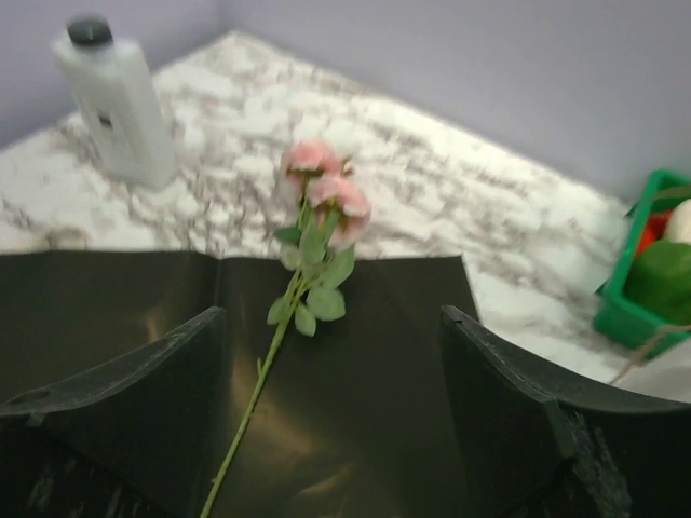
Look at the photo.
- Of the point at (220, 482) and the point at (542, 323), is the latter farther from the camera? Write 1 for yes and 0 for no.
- 1
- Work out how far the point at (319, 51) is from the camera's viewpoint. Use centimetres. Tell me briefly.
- The point at (319, 51) sits 69.9 cm from the camera.
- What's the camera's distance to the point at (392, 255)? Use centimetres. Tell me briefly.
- The point at (392, 255) is at a depth of 47.8 cm.
